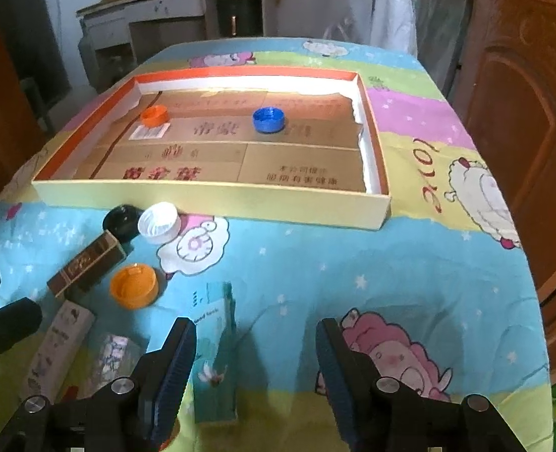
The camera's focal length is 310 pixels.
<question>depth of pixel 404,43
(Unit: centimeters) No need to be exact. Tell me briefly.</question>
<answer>From where the picture was taken, pixel 404,43 is about 115 centimetres away.</answer>
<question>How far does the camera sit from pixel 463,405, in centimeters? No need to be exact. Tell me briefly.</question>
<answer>Looking through the camera, pixel 463,405 is about 6 centimetres away.</answer>
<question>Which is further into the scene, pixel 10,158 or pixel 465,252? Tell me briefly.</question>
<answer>Ranking pixel 10,158 and pixel 465,252 by depth, the farther comes out as pixel 10,158.</answer>
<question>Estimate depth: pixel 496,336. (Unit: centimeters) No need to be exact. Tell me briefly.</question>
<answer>Relative to the camera, pixel 496,336 sits at a depth of 16 centimetres.</answer>
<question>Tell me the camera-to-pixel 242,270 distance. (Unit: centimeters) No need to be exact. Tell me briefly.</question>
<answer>The estimated depth of pixel 242,270 from the camera is 19 centimetres.</answer>
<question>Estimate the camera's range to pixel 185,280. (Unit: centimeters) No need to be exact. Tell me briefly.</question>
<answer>In camera coordinates, pixel 185,280 has a depth of 19 centimetres.</answer>
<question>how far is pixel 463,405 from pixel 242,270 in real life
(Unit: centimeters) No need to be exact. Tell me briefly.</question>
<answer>Between pixel 242,270 and pixel 463,405, the distance is 15 centimetres.</answer>
